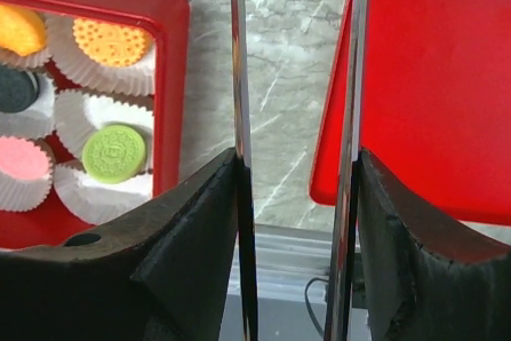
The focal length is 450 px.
Which edge of the image, left or right, is the gripper closer to than the orange cookie @ column 118, row 46 is?
Options: left | right
Answer: right
A speaker who always confuses left and right asks for 'the left one' of the orange cookie @ column 118, row 46 and the black cookie @ column 6, row 89 in this picture. Which do they actually want, the black cookie @ column 6, row 89 or the orange cookie @ column 118, row 46?
Options: the black cookie | the orange cookie
Answer: the orange cookie
Which side of the image, right or left, is farther from the black cookie @ column 6, row 89?
Options: left | right
Answer: right
